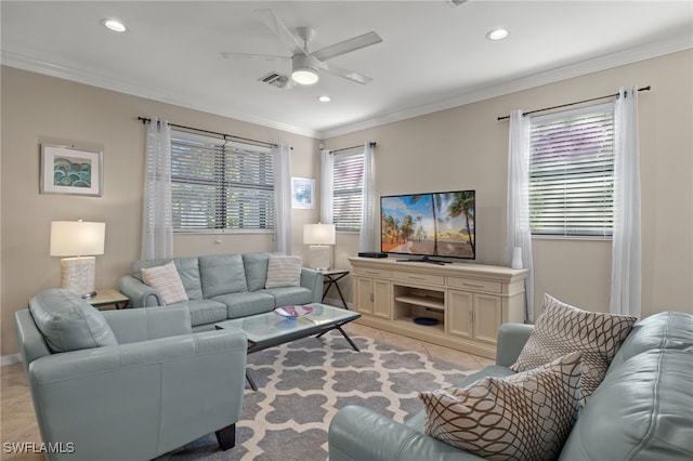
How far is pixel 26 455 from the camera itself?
1.98 metres

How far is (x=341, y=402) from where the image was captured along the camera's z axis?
257cm

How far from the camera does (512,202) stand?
3703 millimetres

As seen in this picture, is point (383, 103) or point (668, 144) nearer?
point (668, 144)

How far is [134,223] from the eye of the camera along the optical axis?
395cm

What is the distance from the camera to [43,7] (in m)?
2.50

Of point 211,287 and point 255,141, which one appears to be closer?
point 211,287

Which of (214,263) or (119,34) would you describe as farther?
(214,263)

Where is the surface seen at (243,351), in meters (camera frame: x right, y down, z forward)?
(-0.57, 0.67, 1.97)

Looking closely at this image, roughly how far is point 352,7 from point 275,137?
2984 millimetres

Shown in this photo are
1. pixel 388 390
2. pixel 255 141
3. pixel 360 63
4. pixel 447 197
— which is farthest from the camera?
pixel 255 141

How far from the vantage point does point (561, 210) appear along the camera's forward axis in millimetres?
3516

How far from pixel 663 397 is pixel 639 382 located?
0.11 meters

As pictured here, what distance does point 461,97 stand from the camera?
164 inches

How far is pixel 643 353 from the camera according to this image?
3.50ft

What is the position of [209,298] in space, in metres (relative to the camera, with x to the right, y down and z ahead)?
(-1.54, 0.76, 4.00)

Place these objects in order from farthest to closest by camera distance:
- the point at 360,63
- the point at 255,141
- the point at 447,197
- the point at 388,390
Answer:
the point at 255,141 > the point at 447,197 > the point at 360,63 > the point at 388,390

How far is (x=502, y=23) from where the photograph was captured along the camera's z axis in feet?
8.77

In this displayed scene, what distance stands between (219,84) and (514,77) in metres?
3.14

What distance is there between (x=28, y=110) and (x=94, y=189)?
33.8 inches

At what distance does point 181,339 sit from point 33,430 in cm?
137

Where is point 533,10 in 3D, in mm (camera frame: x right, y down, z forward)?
(1318, -1555, 2506)

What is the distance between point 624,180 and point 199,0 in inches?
143
